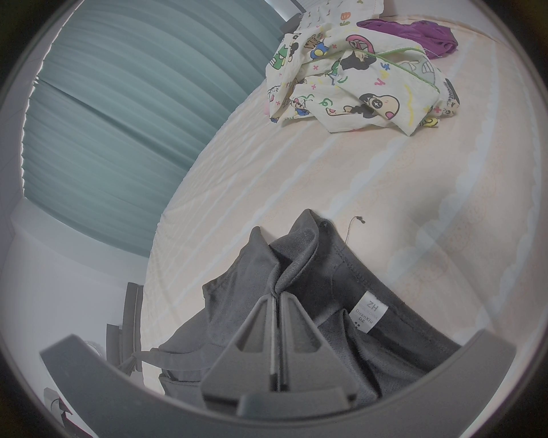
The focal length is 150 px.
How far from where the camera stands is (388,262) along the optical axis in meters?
0.09

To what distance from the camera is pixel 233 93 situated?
3.286 feet

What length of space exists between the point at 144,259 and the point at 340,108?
294.0cm

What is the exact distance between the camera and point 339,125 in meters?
0.15

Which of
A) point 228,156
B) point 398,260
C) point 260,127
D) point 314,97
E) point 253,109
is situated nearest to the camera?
point 398,260

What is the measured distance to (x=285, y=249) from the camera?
13.7cm

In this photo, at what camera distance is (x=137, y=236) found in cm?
161.2

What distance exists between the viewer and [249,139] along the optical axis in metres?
0.37

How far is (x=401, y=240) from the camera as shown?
0.09 metres

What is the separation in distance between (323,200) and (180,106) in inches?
57.42

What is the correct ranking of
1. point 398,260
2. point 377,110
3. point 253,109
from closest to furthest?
point 398,260 < point 377,110 < point 253,109

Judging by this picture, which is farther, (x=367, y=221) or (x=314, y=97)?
(x=314, y=97)

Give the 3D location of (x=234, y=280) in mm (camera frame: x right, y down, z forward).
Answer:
(-49, 77, 175)

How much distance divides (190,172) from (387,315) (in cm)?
110.8

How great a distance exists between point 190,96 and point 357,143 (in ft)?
4.67

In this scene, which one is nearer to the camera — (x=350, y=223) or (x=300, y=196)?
(x=350, y=223)

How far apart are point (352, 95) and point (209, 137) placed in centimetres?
141.2

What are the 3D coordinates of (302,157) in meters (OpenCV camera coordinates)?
(0.042, -0.088, 0.198)

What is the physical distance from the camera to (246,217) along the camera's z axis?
23.0 cm

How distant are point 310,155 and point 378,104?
0.10 m

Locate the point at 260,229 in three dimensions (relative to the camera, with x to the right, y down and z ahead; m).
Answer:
(-0.016, 0.013, 0.195)

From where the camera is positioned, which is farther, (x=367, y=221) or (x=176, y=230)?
(x=176, y=230)

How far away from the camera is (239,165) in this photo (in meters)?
0.33
